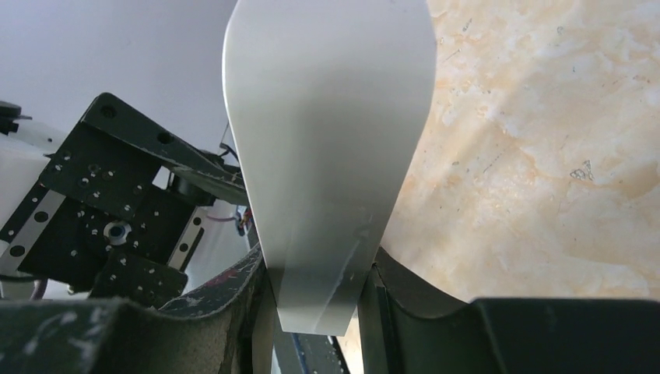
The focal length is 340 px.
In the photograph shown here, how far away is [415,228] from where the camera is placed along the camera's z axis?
0.947 feet

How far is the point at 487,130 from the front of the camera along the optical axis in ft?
0.806

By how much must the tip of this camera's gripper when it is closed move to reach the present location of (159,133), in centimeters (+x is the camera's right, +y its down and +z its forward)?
(-9.5, -5.3, 4.5)

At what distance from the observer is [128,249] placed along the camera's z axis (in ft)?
0.694

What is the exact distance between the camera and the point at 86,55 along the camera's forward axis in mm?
654

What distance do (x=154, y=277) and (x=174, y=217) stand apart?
0.135ft

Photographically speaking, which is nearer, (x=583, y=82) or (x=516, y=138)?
(x=583, y=82)

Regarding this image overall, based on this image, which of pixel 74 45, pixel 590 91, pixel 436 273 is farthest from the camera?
pixel 74 45

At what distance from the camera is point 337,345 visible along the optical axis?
1.158 feet

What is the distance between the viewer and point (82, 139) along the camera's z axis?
186 mm

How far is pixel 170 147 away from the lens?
19.2 centimetres

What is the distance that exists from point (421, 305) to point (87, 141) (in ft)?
0.665

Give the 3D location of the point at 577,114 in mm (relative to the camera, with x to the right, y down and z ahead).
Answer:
(147, -45, 198)

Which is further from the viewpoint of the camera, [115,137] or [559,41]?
[559,41]

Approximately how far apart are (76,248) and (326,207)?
19.3 centimetres

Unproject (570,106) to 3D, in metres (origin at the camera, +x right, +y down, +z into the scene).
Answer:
(0.145, -0.050, 0.201)

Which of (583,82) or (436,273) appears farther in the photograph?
(436,273)

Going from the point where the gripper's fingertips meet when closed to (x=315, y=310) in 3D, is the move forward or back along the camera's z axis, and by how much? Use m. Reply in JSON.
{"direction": "back", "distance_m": 0.027}

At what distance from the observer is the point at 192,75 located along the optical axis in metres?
0.747

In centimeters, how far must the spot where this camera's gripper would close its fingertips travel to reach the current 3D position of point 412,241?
16.1

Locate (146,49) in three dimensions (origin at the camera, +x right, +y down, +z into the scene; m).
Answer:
(-0.377, -0.287, 0.684)

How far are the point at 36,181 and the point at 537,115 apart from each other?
0.298 m

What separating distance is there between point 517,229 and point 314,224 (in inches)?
7.41

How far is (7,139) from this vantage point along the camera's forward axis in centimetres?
18.2

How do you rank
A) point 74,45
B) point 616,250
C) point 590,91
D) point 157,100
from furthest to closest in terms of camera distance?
point 157,100, point 74,45, point 590,91, point 616,250

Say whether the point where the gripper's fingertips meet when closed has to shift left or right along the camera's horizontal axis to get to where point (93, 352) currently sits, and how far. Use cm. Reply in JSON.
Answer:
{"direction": "left", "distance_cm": 1.8}

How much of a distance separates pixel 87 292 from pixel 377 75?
0.241 meters
